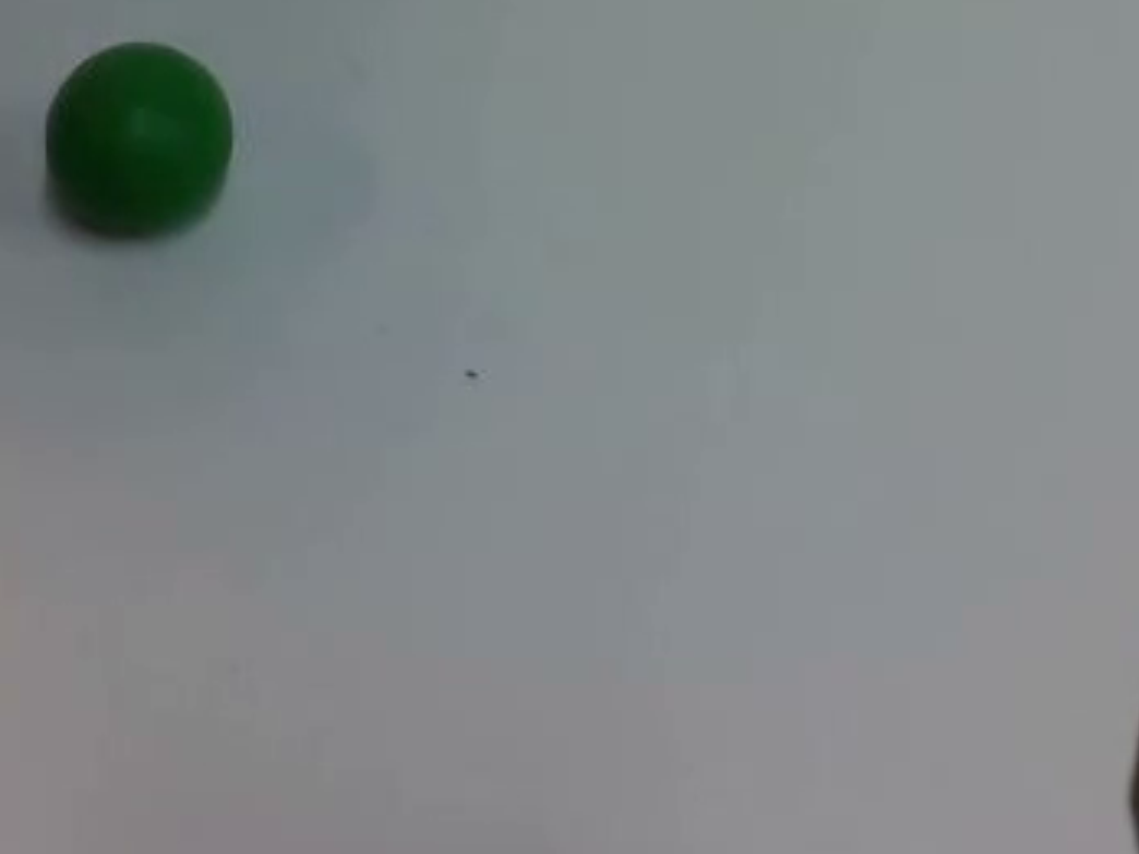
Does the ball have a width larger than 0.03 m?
Yes.
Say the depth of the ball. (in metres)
In this image, the depth of the ball is roughly 0.453 m.
